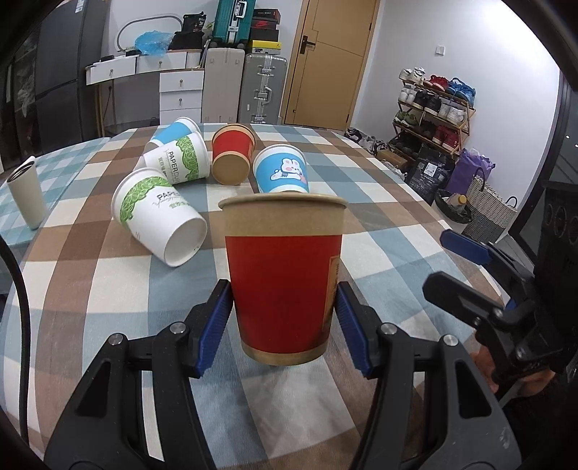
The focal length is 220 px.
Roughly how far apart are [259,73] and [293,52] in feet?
2.705

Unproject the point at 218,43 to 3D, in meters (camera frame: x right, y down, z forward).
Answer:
(-0.572, -1.625, 1.377)

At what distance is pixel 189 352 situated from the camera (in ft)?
0.217

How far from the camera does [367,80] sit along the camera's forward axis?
240.3 cm

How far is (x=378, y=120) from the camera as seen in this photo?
2413mm

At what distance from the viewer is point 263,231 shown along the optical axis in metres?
0.095

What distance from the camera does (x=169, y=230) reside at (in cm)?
17.9

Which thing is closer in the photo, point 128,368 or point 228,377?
point 128,368

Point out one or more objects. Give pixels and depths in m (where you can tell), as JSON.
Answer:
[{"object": "grey tumbler", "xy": [25, 197]}, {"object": "red cup", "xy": [284, 278], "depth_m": 0.097}, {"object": "blue bunny cup", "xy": [282, 169], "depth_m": 0.277}, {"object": "plain blue cup", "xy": [173, 131], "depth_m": 0.341}]

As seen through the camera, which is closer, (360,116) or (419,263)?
(419,263)

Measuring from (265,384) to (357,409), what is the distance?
0.273ft

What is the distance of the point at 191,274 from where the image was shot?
0.213 m

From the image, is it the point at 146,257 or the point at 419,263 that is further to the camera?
the point at 419,263

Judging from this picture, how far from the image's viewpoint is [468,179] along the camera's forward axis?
1244 mm

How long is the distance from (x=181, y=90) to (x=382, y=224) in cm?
201.0

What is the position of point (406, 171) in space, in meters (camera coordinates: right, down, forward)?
(1.156, -0.543, 1.817)

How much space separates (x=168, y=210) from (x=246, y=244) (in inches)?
4.99

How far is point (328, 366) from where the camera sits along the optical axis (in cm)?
16.7
